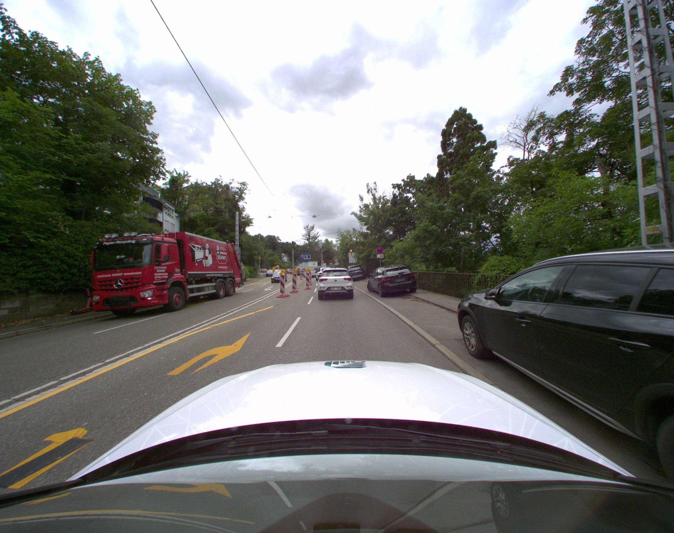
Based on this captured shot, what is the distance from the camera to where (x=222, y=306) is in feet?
37.5

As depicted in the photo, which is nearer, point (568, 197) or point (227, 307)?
point (568, 197)

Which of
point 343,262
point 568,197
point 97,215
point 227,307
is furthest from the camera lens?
point 343,262

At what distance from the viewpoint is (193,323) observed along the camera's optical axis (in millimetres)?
7697

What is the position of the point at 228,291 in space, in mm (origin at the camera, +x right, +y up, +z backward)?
(-7219, -1652, -16121)

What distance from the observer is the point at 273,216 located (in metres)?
33.3

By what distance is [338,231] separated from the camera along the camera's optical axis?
5249 centimetres

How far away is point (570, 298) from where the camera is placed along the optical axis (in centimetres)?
221

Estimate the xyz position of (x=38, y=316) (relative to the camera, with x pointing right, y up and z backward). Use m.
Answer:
(-11.55, -1.95, -9.60)

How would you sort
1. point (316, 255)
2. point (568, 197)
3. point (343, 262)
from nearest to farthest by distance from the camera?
point (568, 197) < point (343, 262) < point (316, 255)

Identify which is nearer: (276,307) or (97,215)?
(276,307)

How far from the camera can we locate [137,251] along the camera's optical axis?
11635mm

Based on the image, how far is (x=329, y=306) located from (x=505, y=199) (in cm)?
1628

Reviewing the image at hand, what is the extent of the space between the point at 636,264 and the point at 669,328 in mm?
468

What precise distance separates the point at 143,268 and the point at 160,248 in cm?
201

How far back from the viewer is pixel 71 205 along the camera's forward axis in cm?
1081

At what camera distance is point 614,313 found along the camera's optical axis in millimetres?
1822

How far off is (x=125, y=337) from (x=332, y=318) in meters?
5.27

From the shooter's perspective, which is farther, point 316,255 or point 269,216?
point 316,255

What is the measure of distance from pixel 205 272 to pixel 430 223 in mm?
13332

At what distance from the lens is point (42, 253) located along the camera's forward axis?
9.53 metres

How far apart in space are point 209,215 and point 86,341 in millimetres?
51319

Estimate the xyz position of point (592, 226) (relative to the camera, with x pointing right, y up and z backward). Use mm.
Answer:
(7619, 1150, -7661)
